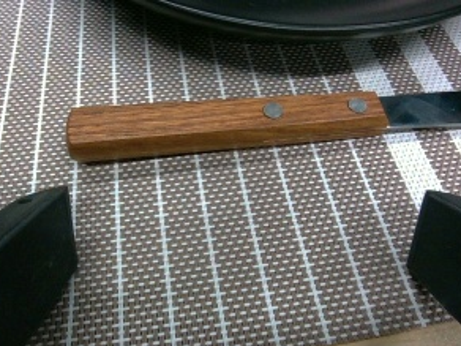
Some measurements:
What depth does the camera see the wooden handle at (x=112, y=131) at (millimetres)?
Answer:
98 mm
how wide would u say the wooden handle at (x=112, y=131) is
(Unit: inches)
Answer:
0.6 in
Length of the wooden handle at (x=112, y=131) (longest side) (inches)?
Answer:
3.8 in
